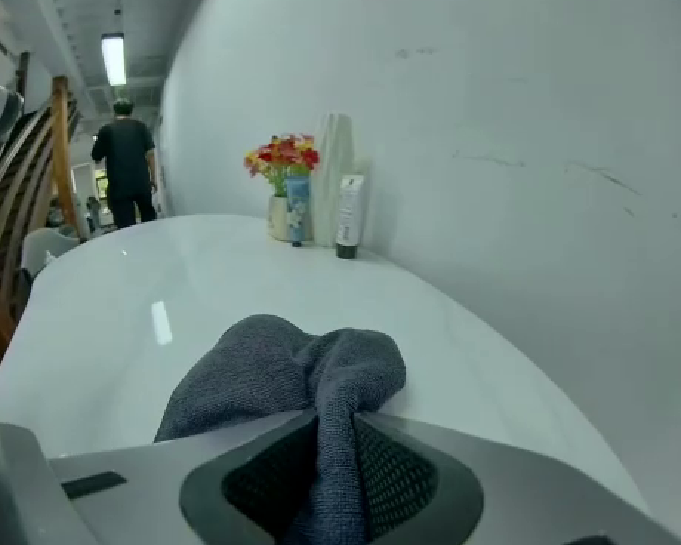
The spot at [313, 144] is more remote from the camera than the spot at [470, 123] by 10 cm.
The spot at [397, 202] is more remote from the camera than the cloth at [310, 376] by 22 cm.
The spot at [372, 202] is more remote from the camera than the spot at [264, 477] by 31 cm.
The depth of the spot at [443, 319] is 21 cm.
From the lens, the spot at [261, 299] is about 22 cm away.
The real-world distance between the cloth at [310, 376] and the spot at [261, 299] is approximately 13 cm.
